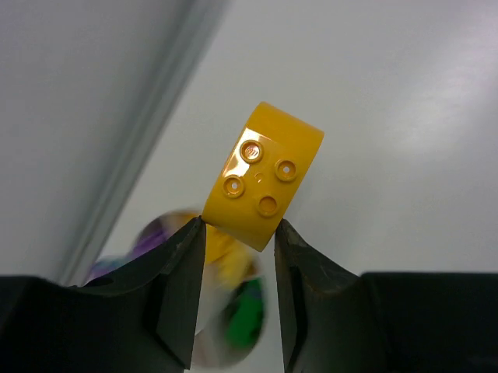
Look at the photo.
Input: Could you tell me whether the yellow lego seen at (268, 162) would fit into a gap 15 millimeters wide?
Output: no
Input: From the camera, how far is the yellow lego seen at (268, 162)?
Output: 120 millimeters
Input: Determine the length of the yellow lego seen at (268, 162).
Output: 56 millimeters
